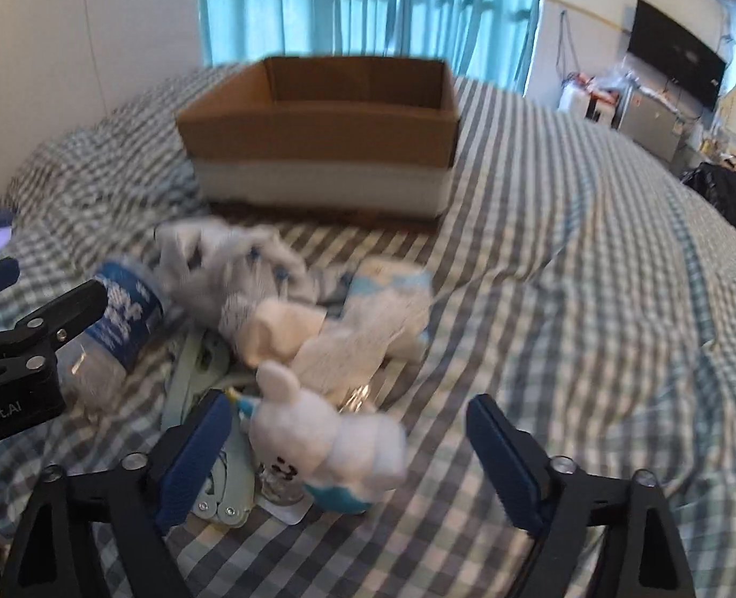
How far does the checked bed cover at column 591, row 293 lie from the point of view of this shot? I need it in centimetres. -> Somewhere near 21.6 centimetres.
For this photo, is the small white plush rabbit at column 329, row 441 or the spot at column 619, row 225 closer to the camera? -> The small white plush rabbit at column 329, row 441.
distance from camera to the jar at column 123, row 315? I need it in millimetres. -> Looks like 152 millimetres.
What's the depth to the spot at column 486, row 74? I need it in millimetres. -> About 1750 millimetres.
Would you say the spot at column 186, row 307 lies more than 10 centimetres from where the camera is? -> yes
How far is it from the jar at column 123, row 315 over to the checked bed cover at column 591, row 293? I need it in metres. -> ~0.322 metres
